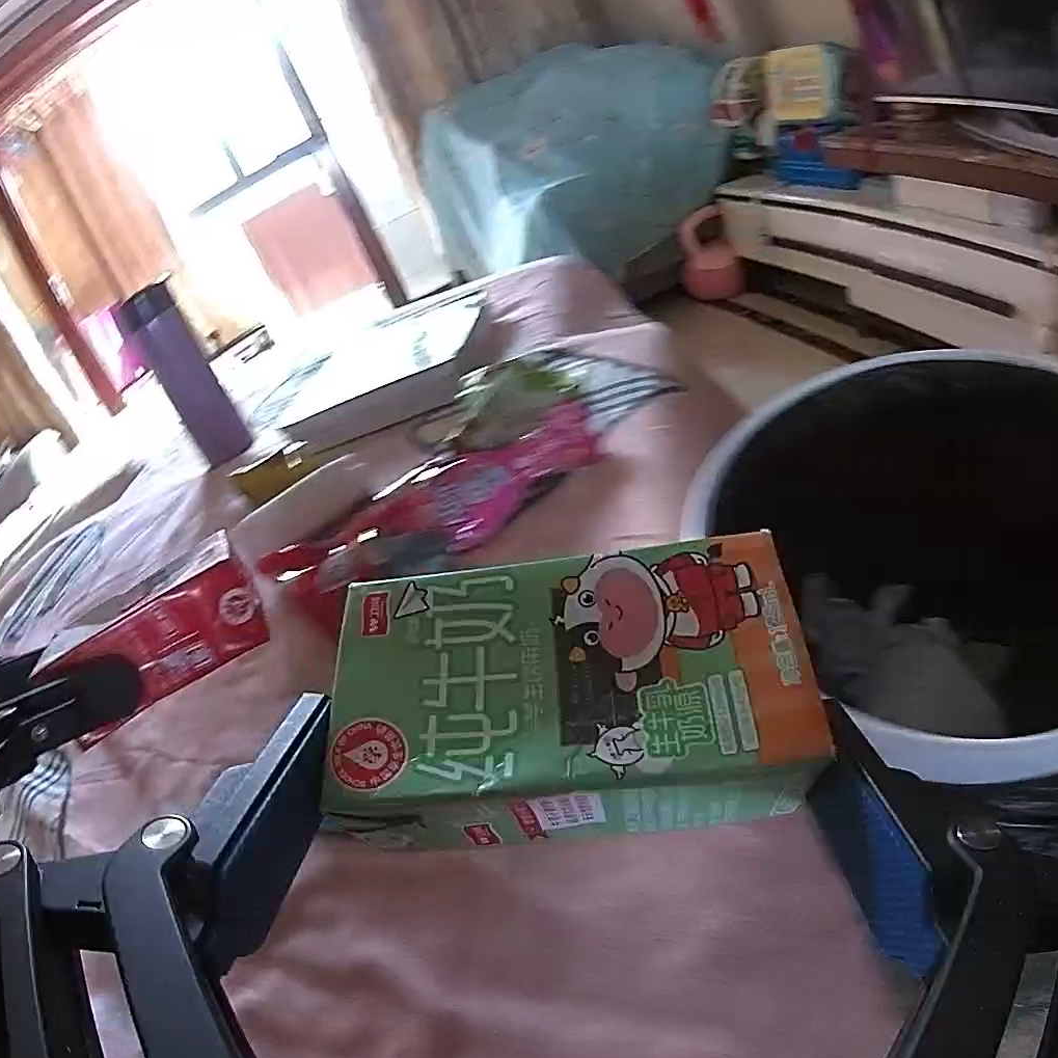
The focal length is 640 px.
How far back from the lens is the round bin near x=1039, y=512? Reply in plain English. Along the camera's viewing axis, the round bin near x=1039, y=512 is 245 mm out.
What width must the gripper clear to close on the green packet near x=642, y=689? Reply in plain English. The green packet near x=642, y=689 measures 50 mm across.
Please report the distance between the lens and the green packet near x=642, y=689. Reply in plain English. The depth of the green packet near x=642, y=689 is 100 mm.
